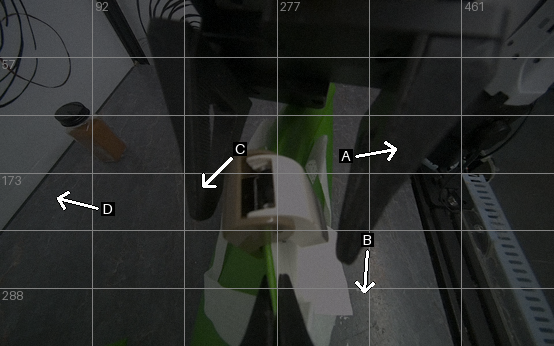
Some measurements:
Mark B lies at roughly 0.275 meters from the camera.
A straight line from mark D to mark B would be 0.549 meters long.
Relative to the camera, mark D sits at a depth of 0.358 meters.
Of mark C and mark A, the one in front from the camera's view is mark A.
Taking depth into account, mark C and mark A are 0.081 meters apart.
